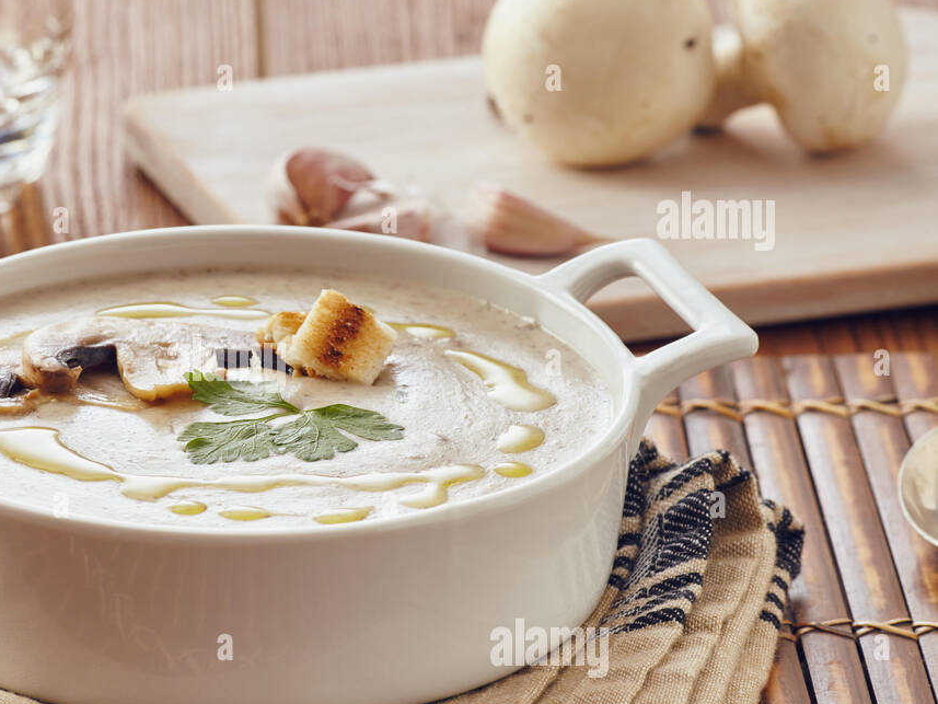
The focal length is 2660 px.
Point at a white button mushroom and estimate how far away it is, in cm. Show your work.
Position in the image: (600, 50)
Endpoints: (486, 30), (710, 72)
Span in the image = sqrt((710 - 486)^2 + (72 - 30)^2) = 228 px
Actual span ≈ 7.1 cm
Depth = focal length * actual span / span in the image = 2660 * 7.1 / 228 = 82.8 cm
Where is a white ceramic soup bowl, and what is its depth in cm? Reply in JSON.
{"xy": [236, 575], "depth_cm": 51.9}
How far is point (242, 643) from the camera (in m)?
0.529
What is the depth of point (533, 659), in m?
0.561
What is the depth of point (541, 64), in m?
0.834
